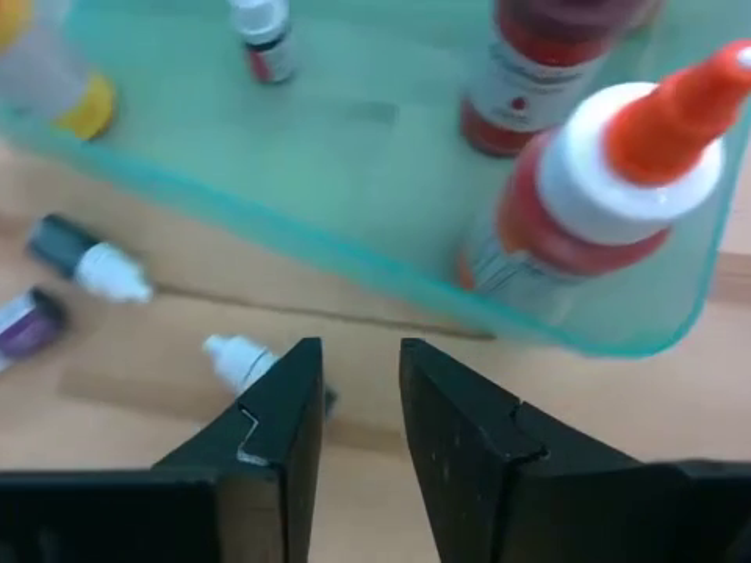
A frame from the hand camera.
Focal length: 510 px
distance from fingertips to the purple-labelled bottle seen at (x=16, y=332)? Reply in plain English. The gap is 0.135 meters.
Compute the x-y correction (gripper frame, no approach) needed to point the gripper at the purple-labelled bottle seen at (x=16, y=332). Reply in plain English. You'd move 0.118 meters to the left and 0.024 meters down.
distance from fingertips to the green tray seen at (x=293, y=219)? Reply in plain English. The gap is 0.097 meters.
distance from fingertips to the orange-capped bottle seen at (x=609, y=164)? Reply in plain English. The gap is 0.060 meters.
